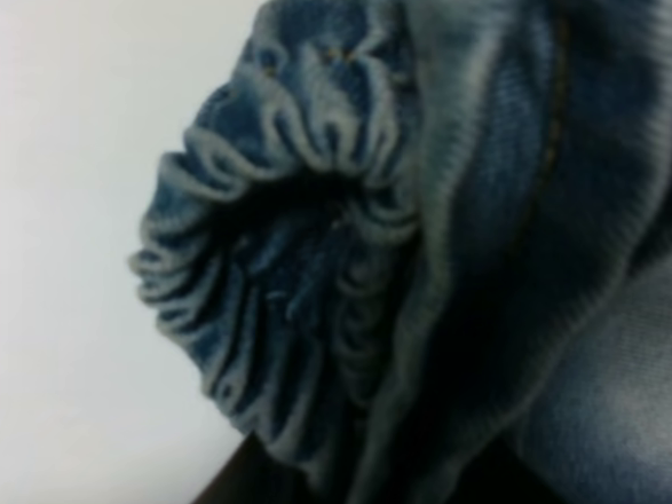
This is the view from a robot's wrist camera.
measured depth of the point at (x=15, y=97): 0.131 meters
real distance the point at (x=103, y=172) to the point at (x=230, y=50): 0.037 meters
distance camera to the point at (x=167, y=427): 0.141 meters
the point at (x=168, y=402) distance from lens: 0.141 meters
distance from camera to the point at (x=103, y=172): 0.136 meters
